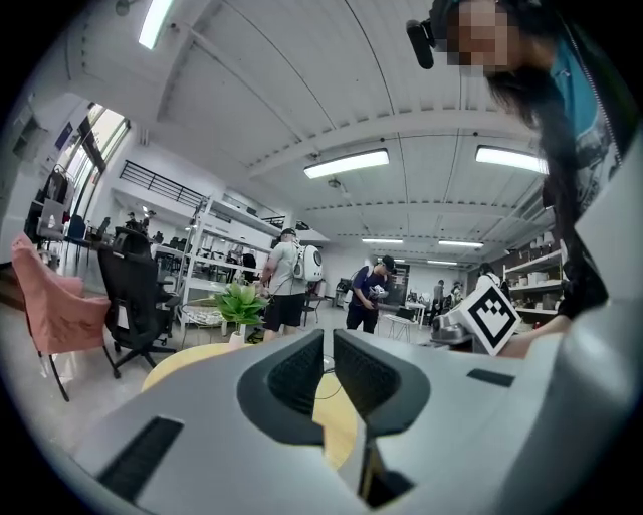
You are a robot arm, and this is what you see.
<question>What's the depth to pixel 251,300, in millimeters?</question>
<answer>412 millimeters</answer>
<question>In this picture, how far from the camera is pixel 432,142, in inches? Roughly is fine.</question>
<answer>54 inches</answer>
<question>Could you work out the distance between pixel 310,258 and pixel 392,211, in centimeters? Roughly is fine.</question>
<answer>240 centimeters</answer>
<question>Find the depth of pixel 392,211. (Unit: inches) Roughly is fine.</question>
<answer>121 inches</answer>
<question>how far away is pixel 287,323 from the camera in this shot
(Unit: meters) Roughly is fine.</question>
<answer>1.69 meters</answer>
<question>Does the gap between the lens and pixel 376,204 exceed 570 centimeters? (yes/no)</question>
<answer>No</answer>
